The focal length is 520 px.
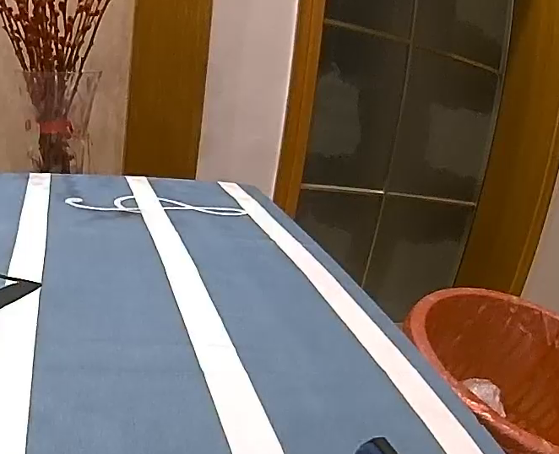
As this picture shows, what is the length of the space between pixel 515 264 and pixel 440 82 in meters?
0.660

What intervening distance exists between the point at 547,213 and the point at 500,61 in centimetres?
55.8

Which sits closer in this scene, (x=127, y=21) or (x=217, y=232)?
(x=217, y=232)

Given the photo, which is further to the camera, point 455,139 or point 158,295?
point 455,139

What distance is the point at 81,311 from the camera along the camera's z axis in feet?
1.124

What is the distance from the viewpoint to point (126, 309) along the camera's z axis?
36.2 centimetres

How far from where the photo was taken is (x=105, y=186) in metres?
0.643

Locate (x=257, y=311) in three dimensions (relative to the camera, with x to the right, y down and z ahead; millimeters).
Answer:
(-16, 65, 399)

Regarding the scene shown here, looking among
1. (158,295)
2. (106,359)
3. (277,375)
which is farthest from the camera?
(158,295)

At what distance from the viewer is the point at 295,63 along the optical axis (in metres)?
1.160

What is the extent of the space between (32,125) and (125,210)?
291 mm

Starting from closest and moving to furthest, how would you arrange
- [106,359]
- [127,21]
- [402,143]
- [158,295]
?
[106,359], [158,295], [127,21], [402,143]

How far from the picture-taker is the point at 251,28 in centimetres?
110.1

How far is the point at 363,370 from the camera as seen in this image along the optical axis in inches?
13.90

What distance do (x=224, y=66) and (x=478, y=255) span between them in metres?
1.253

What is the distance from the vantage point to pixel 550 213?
1.706m

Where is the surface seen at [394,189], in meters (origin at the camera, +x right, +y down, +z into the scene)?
(0.399, -0.133, 1.762)

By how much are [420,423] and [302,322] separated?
0.128 metres

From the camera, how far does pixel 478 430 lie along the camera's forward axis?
31.0 cm

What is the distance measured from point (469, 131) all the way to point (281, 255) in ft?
4.925

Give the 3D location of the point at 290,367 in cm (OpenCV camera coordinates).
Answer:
(0.9, 9.1, 33.5)

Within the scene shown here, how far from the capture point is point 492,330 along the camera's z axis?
57.1cm

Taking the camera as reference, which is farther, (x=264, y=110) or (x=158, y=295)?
(x=264, y=110)
